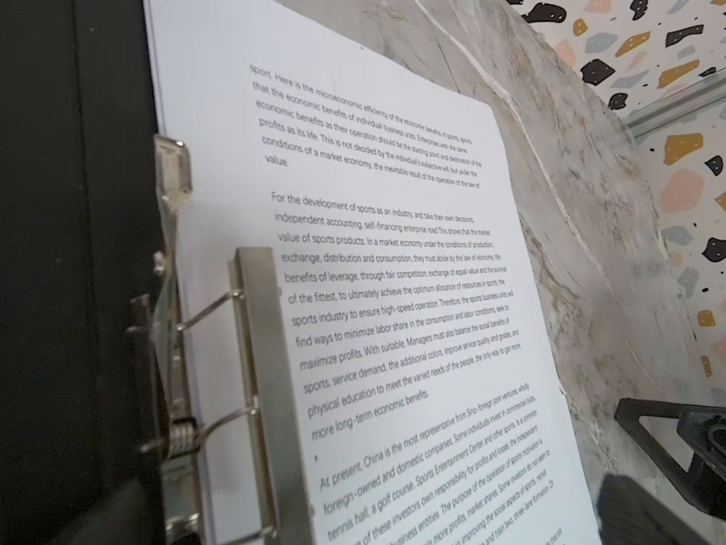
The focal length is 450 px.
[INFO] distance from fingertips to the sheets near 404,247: 110 millimetres
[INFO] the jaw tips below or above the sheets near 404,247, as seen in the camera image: below
